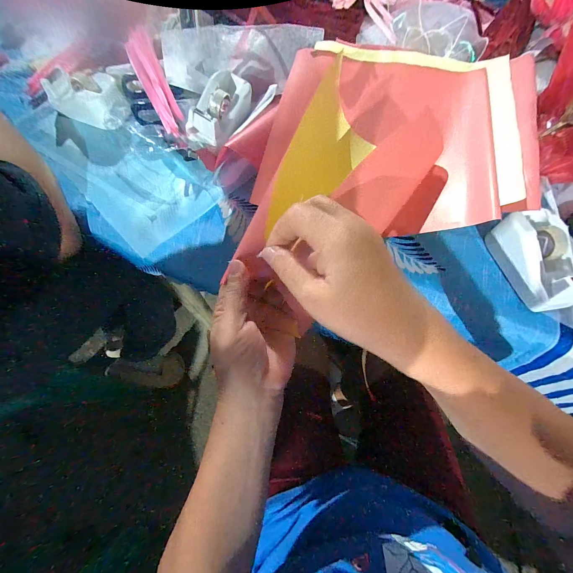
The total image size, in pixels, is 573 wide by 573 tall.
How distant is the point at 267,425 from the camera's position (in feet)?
0.693

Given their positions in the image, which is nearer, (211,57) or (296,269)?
(296,269)

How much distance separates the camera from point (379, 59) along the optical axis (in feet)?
1.284

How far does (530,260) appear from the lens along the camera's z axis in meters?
0.270

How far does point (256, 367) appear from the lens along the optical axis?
0.201 m

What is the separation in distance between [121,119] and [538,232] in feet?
1.644

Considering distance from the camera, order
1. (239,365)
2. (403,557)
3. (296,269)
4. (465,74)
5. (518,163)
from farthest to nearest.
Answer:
(465,74)
(518,163)
(403,557)
(239,365)
(296,269)

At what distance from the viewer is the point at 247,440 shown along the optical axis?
20.5cm

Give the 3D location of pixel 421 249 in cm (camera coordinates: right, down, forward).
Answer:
(15.4, -4.3, 30.7)

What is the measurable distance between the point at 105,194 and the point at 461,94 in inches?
18.60

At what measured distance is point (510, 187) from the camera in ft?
0.852

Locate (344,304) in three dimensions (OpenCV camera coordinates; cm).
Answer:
(3.4, 1.0, 15.7)

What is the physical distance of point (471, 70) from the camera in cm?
37.8

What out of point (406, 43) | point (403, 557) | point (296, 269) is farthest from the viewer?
point (406, 43)

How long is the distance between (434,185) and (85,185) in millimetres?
416

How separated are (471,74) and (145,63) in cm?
43.9

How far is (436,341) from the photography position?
0.496 ft

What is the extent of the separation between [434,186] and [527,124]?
0.104 metres

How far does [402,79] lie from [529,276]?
1.038 feet

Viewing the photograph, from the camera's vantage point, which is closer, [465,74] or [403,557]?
[403,557]

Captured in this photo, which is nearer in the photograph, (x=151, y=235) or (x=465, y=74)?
(x=151, y=235)

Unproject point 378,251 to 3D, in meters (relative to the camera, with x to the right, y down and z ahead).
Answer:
(0.054, -0.020, 0.158)

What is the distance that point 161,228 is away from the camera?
31.6 centimetres
